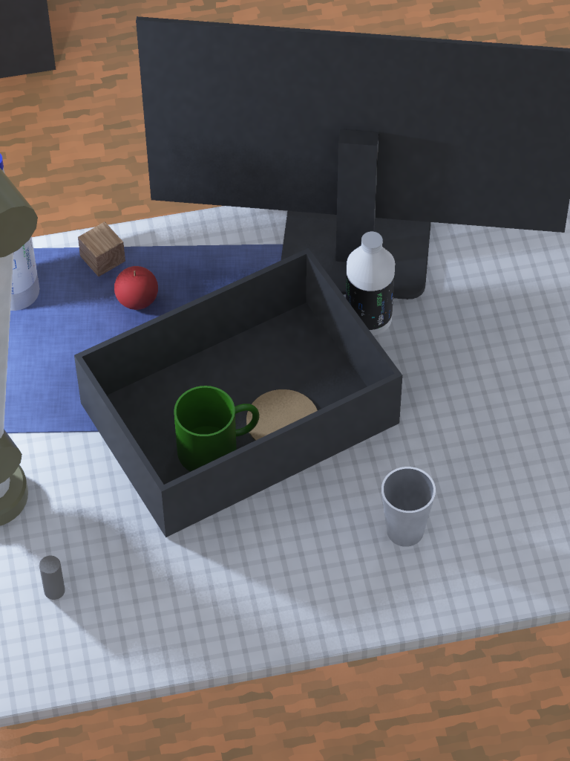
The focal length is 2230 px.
Give the depth of the spot at pixel x=182, y=208 relative to the camera. Measure in metres. Number only. 4.57
From where this photo was taken, how far away is the monitor at x=357, y=134 (metres)? Number only. 3.14
between the spot at pixel x=91, y=722 and the mug at x=208, y=425 which is further from camera spot at pixel x=91, y=722
Could you check if the bottle at x=371, y=282 is closer to the camera than 5 m? yes
Estimate how far from the lens the cylinder at x=52, y=577 is. Measure in metres. Number only. 2.99
Am I right that the spot at pixel x=41, y=215 is closer to the camera than the spot at pixel x=21, y=281, or not? no
